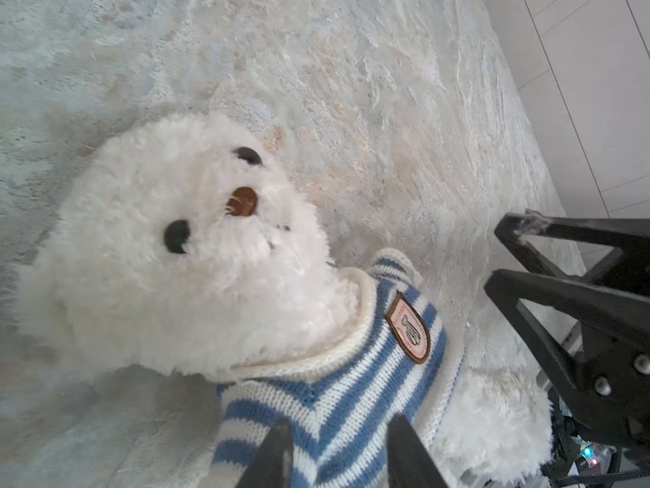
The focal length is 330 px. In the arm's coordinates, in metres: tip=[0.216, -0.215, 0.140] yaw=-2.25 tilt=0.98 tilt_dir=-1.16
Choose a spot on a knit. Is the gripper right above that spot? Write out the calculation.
Knit: pixel (344, 389)
Going straight down, the gripper lands at: (258, 417)
Offset right in the picture ≈ 0.036 m
Offset up in the picture ≈ 0.010 m
Picture right, in the arm's axes = (cos(yaw), sin(yaw)) = (cos(-2.25), sin(-2.25)) = (-0.628, -0.778)
Picture up, in the arm's axes = (-sin(yaw), cos(yaw)) = (0.778, -0.628)
Move = offset right · picture right + offset up · picture up = 0.036 · (-0.628, -0.778) + 0.010 · (0.778, -0.628) = (-0.015, -0.034) m
Target = tip + move = (0.216, -0.215) + (-0.015, -0.034) = (0.201, -0.249) m
Length of the move = √((-0.015)² + (-0.034)²) = 0.037 m
Lined up (within 0.02 m)? 0.037 ≥ 0.02, so no
